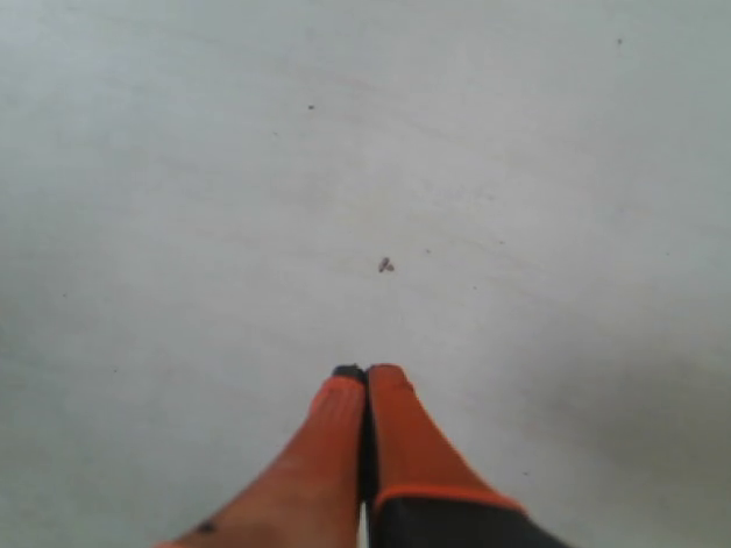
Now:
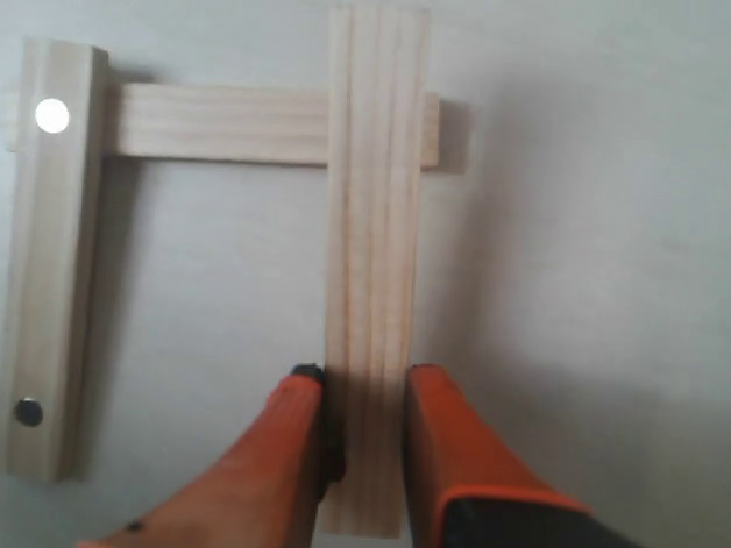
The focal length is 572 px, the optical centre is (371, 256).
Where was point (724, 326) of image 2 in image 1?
[119, 75]
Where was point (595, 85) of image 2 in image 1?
out of view
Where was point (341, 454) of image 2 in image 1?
on the gripper
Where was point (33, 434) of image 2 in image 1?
out of view
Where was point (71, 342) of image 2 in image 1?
out of view
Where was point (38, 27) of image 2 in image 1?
out of view
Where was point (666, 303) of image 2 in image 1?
[74, 53]
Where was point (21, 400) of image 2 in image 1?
out of view
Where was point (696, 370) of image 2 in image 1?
[98, 111]
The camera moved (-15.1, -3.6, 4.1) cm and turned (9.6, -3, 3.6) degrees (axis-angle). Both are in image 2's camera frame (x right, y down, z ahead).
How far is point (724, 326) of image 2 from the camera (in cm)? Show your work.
Same point in image 1: (119, 75)
Lens distortion: small
Corrected for the turn = (119, 75) rotated by (-9.6, 3, -3.6) degrees = (155, 193)
Shift in x = 155 - 724 = -569 px
Pixels from centre = 155 - 371 = -216 px
Depth = (focal length × move right - pixels from centre × move ahead) / shift = (572 × (-15.1) - (-216) × 4.1) / (-569) = (-8637.2 - (-885.6)) / (-569) = -7751.6 / (-569) = 13.6 cm
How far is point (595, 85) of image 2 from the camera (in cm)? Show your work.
Same point in image 1: out of view, so can't triangulate
Estimated depth ≈ 14.0 cm
